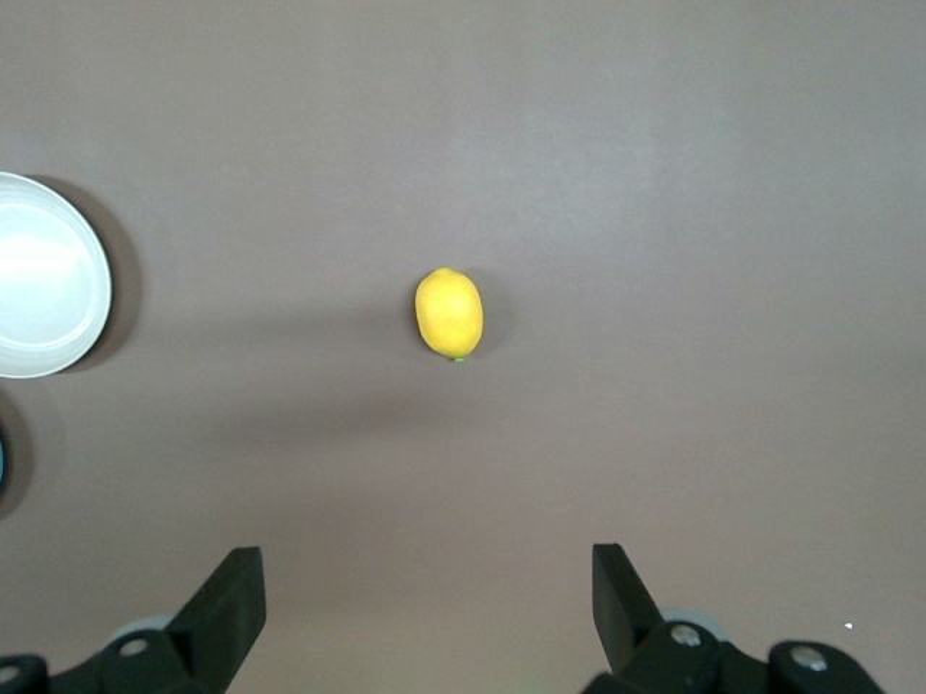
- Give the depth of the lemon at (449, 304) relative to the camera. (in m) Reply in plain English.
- The depth of the lemon at (449, 304) is 0.50 m.
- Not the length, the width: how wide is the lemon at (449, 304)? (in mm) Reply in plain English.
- The true width of the lemon at (449, 304) is 60 mm.
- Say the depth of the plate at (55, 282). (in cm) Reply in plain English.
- The plate at (55, 282) sits 54 cm from the camera.
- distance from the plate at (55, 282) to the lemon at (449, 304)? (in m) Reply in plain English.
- The vector from the plate at (55, 282) to the lemon at (449, 304) has a length of 0.39 m.
